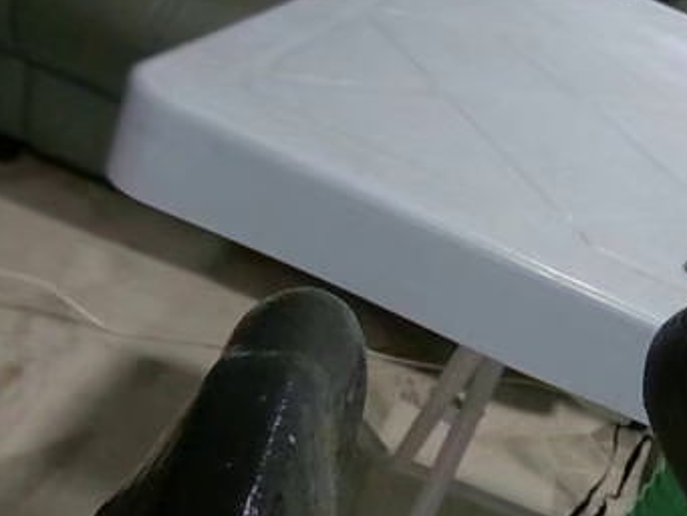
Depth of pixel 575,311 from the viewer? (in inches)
Maybe 10.8 inches.

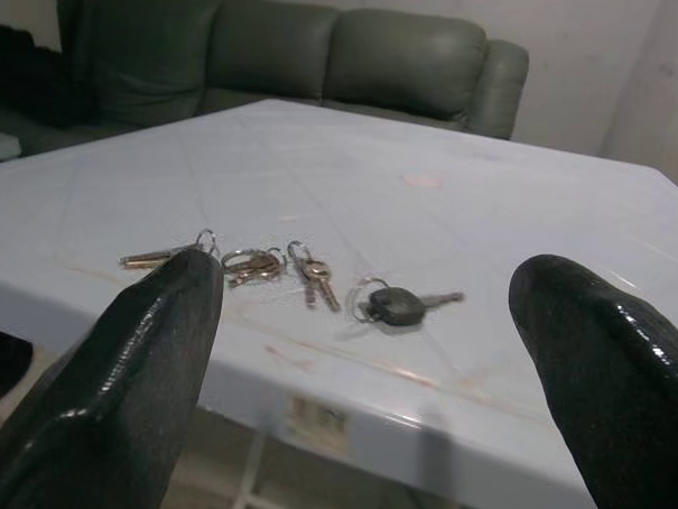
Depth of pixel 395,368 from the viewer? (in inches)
Maybe 9.8 inches.

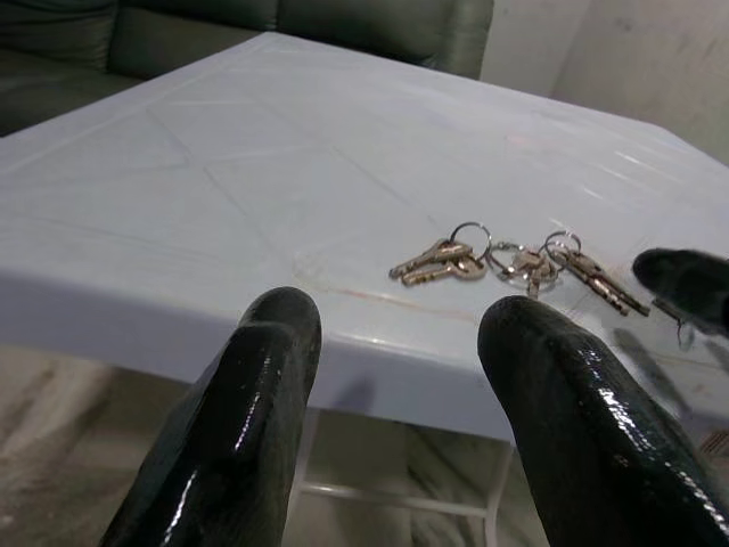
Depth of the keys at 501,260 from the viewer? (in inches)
Maybe 10.4 inches.

